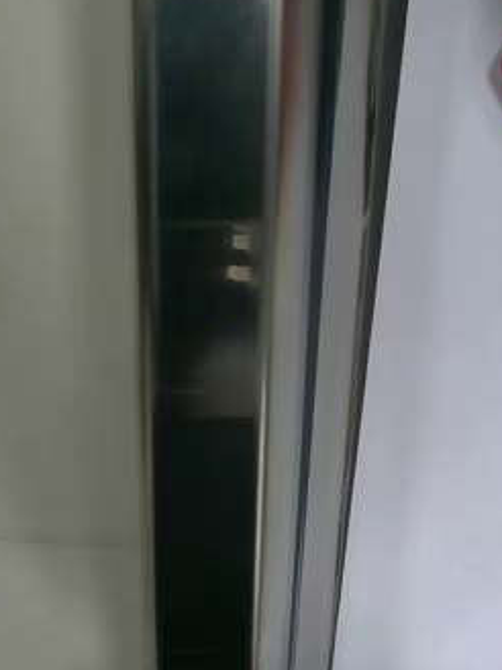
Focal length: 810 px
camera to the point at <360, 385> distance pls 0.102 m
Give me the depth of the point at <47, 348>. 0.099 m
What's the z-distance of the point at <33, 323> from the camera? 0.098 m
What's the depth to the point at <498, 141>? 0.090 m
